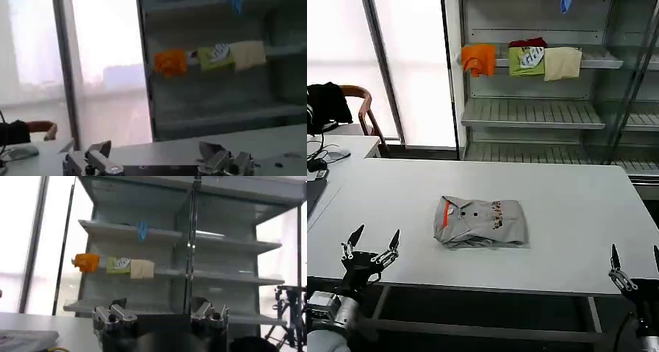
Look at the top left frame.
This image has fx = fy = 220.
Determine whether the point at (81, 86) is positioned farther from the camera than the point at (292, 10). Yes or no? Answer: Yes.
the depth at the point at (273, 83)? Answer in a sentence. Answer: The point at (273, 83) appears at a camera distance of 5.4 ft.
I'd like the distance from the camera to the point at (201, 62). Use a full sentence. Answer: The distance from the camera to the point at (201, 62) comes out to 4.1 ft.
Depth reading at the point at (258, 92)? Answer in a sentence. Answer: The point at (258, 92) appears at a camera distance of 5.5 ft.
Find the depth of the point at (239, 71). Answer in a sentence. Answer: From the viewpoint of this photo, the point at (239, 71) is 5.4 ft away.
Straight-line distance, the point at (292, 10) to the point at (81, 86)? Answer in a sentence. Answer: The direct distance between the point at (292, 10) and the point at (81, 86) works out to 5.3 ft.
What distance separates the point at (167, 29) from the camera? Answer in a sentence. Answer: Seen from the camera, the point at (167, 29) lies at a depth of 5.4 ft.
